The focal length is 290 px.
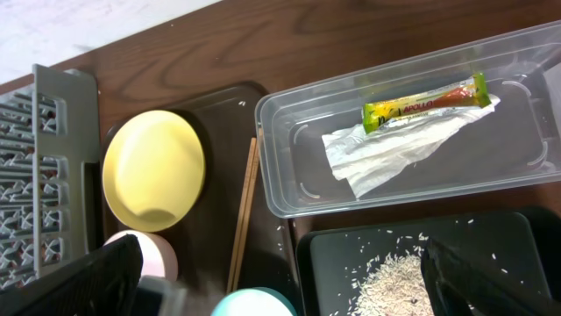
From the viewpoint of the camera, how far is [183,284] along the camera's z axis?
1.359ft

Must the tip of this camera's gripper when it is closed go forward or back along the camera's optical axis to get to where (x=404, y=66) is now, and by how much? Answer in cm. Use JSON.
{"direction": "forward", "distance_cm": 19.6}

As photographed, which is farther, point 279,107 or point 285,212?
point 279,107

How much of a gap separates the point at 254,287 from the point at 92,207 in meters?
0.296

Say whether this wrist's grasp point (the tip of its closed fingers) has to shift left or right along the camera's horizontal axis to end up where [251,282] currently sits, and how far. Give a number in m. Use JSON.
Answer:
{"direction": "left", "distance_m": 0.037}

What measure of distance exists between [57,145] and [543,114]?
0.639 m

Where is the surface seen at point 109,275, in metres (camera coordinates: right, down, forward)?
(-0.047, 0.033, 0.079)

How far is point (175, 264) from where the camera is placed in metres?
0.414

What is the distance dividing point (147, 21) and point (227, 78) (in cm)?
18.8

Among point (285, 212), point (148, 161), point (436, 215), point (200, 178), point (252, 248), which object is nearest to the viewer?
point (285, 212)

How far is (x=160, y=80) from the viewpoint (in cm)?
47.8

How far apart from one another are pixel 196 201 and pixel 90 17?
34.5 centimetres

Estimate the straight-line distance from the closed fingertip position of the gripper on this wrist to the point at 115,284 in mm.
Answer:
49

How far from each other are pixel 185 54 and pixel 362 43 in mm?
282

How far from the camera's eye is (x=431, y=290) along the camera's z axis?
0.296 feet

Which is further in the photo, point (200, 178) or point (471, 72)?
point (200, 178)

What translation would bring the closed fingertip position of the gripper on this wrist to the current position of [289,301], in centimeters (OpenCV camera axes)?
(1.5, 15.3, 27.3)

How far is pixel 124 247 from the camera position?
3.38 inches

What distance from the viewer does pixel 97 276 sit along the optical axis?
0.074m

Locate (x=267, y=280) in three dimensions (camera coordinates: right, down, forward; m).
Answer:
(-0.014, 0.166, 0.381)

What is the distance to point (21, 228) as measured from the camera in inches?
19.56

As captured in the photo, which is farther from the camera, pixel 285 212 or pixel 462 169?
pixel 462 169

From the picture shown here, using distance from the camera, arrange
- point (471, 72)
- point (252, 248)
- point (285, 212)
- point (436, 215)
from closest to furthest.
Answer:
1. point (285, 212)
2. point (471, 72)
3. point (436, 215)
4. point (252, 248)

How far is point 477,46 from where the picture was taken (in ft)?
0.901

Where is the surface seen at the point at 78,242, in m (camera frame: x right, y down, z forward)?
(-0.301, 0.129, 0.425)

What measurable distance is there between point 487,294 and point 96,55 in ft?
2.112

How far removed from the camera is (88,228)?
0.444 meters
